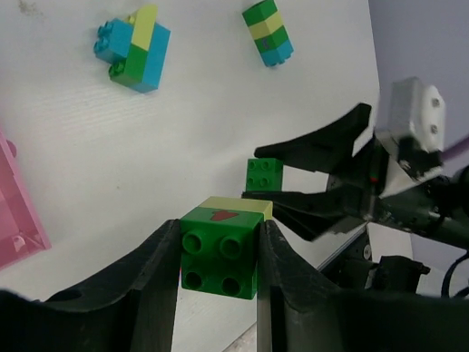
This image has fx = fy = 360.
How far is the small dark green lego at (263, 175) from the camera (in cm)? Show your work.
Real size ≈ 3.4 cm
Edges: (247, 175), (282, 175)
Apparent size = 282 - 247 = 35 px
Distance = focal length * real size / apparent size = 360 * 3.4 / 35 = 35.0 cm
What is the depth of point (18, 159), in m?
0.304
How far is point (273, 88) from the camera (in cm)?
51.1
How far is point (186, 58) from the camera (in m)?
0.410
